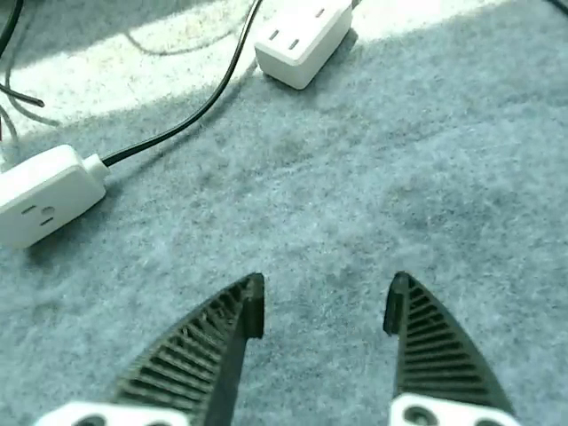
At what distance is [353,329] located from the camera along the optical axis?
0.15 metres

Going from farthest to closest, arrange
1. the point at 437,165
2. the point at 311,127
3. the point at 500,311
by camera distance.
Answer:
the point at 311,127
the point at 437,165
the point at 500,311

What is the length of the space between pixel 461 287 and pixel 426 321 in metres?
0.06

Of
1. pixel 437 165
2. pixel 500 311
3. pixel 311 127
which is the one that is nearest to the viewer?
pixel 500 311

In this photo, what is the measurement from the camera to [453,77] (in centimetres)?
19.2

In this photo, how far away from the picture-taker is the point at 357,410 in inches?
5.69

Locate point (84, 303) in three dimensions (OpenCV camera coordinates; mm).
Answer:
(-93, 40, 179)

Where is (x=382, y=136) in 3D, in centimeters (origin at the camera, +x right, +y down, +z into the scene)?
(4.1, -3.6, 18.6)

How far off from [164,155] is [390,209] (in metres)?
0.12

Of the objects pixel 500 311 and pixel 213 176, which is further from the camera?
pixel 213 176

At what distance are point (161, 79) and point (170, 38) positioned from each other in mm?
31

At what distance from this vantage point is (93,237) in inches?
7.58

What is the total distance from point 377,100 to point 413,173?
0.143ft

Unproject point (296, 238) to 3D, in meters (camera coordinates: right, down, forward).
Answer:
(0.001, 0.011, 0.173)

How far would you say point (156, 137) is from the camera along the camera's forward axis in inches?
8.04

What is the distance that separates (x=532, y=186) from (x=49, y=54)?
0.28m

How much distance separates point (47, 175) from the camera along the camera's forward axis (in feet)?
0.58

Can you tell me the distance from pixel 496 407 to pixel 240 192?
137 millimetres

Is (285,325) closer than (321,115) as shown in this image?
Yes

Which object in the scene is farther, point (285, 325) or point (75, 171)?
point (75, 171)

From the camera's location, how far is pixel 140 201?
0.643 feet

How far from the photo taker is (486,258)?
156mm

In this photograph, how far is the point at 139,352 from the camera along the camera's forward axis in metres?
0.17
